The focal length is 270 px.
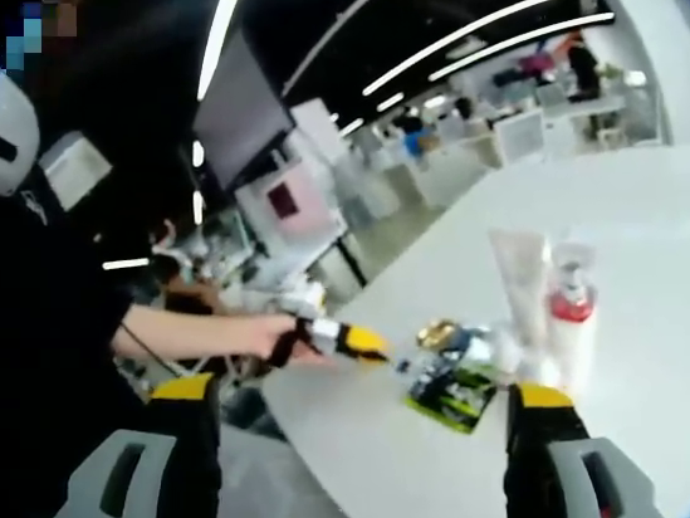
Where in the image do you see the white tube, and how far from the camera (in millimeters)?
(520, 275), 191 millimeters

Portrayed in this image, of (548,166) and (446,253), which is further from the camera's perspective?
(548,166)

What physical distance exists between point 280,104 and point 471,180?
2.428 m

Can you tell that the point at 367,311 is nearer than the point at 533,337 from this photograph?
No

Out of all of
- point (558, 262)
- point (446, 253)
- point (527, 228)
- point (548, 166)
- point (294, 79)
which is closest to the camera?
point (558, 262)

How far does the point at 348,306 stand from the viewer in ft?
2.120

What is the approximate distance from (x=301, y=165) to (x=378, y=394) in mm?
611

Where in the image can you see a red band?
(572, 311)

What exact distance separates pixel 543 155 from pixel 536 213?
4.749ft

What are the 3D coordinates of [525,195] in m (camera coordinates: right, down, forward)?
(0.520, -0.186, 0.627)

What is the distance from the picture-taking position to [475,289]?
436mm

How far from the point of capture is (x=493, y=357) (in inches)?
7.86

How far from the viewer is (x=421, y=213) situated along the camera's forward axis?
3388 millimetres

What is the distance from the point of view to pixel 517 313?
21.7 cm

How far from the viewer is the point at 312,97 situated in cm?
432.5

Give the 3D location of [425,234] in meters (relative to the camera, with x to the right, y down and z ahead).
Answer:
(0.243, -0.074, 0.780)

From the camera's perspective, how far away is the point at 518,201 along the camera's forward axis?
62.1cm

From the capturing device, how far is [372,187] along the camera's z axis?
151.83 inches

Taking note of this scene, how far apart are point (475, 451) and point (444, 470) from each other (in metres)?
0.038
